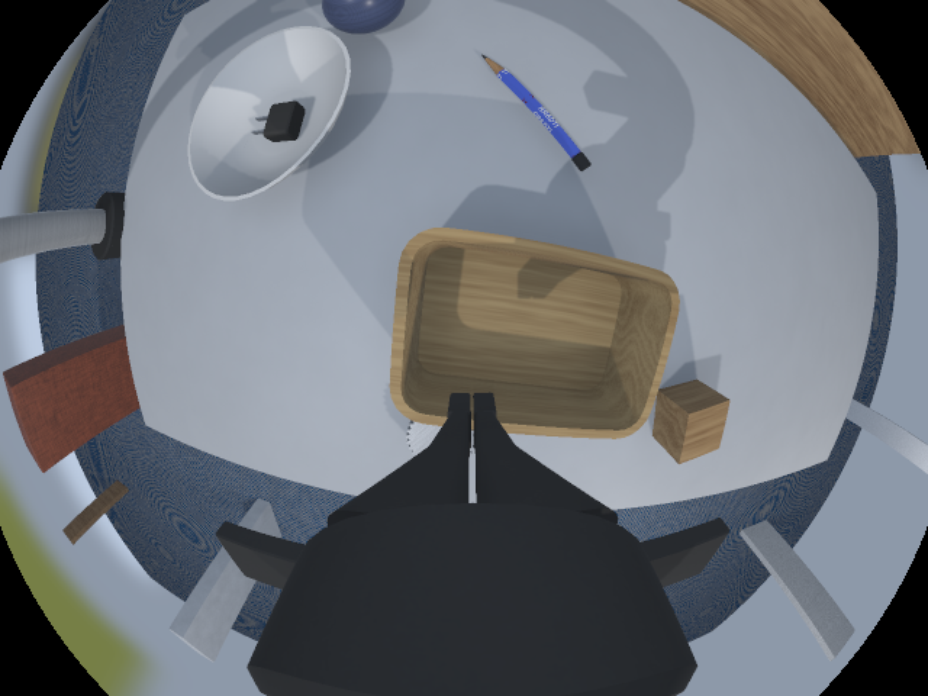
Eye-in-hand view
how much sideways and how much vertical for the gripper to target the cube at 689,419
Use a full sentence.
In the wrist camera view, aligning the jaws with the cube at 689,419 takes a move of 0.17 metres to the right and 0.04 metres down.
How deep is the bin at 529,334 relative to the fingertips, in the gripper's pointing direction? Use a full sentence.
The approach depth from the fingertips to the bin at 529,334 is about 0.09 metres.
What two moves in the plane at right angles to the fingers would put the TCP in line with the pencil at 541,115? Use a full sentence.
The gripper is lined up with the pencil at 541,115 once it moves 0.05 metres to the right and 0.18 metres up.
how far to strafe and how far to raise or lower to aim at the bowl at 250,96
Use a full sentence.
The end effector points straight at the bowl at 250,96 after shifting 0.19 metres to the left and 0.23 metres up.
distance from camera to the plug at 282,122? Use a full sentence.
The range from the camera to the plug at 282,122 is 0.16 metres.
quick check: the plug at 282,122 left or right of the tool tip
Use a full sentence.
The plug at 282,122 lies to the gripper's left.
